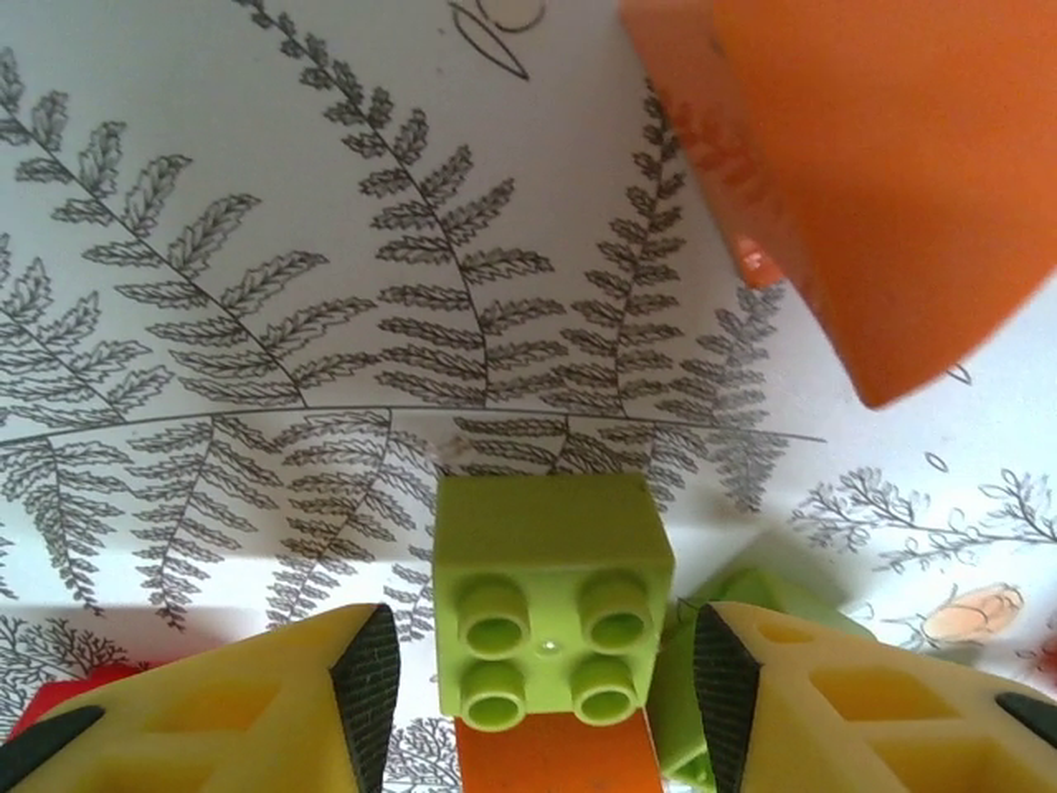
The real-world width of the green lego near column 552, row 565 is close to 30 mm.
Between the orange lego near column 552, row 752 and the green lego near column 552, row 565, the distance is 43 mm.
